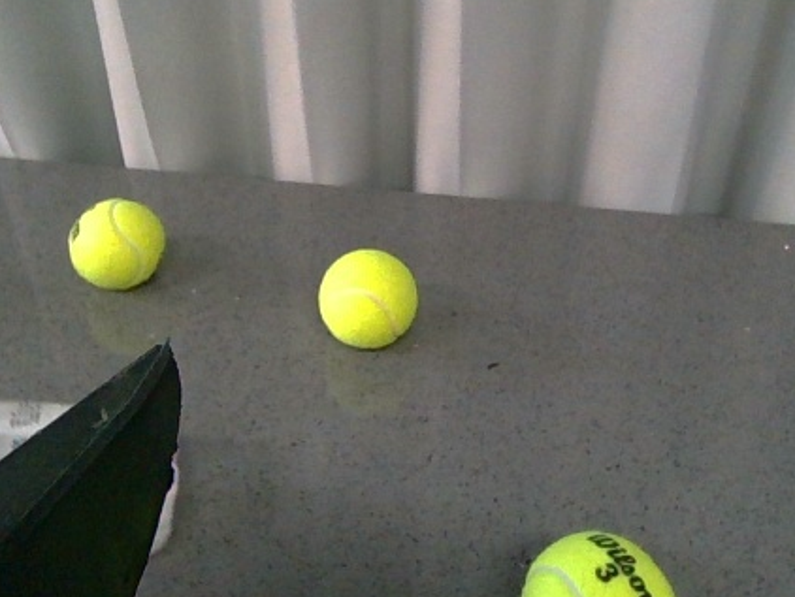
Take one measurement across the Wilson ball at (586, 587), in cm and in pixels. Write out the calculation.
Physical span ≈ 6.3 cm
Edge pixels: (522, 587), (671, 587)
Span in the image = 671 - 522 = 149 px
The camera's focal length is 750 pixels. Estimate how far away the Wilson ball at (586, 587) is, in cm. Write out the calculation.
Distance from the camera = focal length × physical span / span in the image = 750 × 6.3 / 149 = 31.7 cm
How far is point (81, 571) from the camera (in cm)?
7.7
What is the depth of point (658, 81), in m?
0.640
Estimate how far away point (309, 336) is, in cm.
53.9
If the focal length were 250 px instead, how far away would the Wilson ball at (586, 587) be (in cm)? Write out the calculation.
Distance from the camera = focal length × physical span / span in the image = 250 × 6.3 / 149 = 10.6 cm
